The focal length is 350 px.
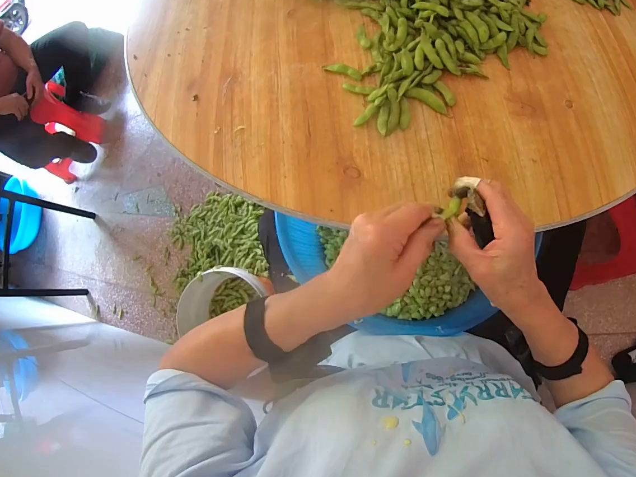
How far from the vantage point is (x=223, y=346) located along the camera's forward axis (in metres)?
0.31

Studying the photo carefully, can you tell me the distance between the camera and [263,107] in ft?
1.34

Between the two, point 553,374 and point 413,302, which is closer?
point 553,374

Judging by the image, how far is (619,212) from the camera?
571 millimetres

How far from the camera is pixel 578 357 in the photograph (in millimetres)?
264

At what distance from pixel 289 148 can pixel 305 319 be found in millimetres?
204

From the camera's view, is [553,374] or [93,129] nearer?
[553,374]

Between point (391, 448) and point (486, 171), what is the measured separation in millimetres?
300

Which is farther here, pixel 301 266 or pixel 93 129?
pixel 93 129

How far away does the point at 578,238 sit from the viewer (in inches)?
17.82

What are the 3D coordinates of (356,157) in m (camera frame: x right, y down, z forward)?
(0.042, -0.091, 0.379)

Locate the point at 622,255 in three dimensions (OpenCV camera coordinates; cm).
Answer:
(75.4, 4.4, 61.2)

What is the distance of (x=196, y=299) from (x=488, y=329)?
73.5cm

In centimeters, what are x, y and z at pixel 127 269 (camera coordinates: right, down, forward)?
(-82.5, 13.0, 131.3)

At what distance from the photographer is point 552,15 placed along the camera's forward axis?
0.34 m

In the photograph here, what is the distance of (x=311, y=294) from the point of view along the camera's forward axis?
0.29m

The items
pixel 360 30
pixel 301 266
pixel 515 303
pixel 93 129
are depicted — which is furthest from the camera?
pixel 93 129

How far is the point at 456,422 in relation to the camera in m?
0.22

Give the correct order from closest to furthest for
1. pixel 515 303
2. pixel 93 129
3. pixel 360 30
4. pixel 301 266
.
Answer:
1. pixel 515 303
2. pixel 360 30
3. pixel 301 266
4. pixel 93 129

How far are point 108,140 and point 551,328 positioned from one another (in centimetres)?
177.0

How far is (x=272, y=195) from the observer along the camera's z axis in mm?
393

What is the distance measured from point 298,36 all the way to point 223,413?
17.76 inches

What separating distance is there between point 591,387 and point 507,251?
21.1 centimetres
